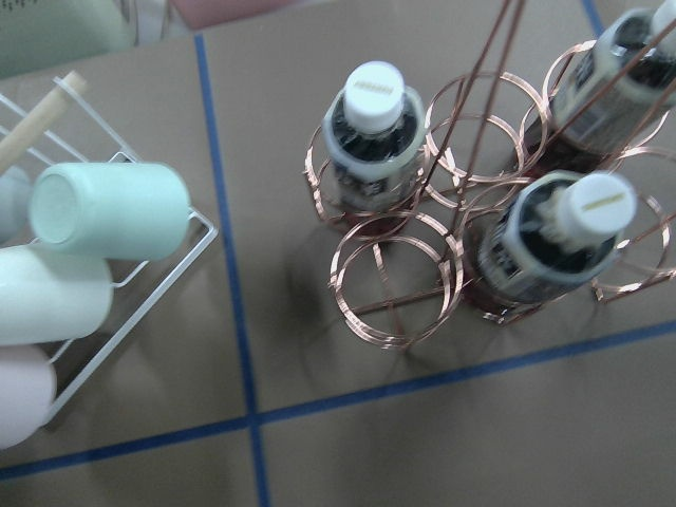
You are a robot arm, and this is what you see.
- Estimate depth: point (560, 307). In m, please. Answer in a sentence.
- I'd say 0.426 m.
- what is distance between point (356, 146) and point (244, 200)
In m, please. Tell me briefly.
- 0.218 m
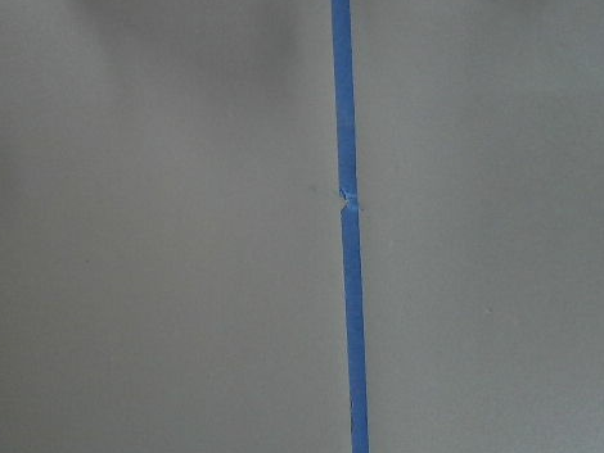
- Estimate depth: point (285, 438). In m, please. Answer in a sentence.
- I'd say 0.351 m.
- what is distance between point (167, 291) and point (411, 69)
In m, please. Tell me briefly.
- 0.181 m
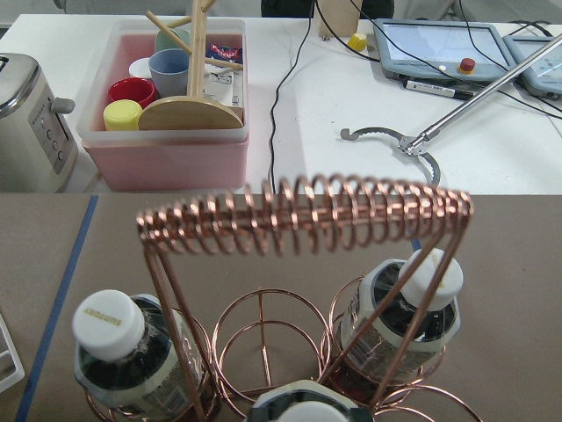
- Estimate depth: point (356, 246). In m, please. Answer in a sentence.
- I'd say 0.454 m.
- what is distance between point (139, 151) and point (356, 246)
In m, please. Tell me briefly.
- 0.342 m
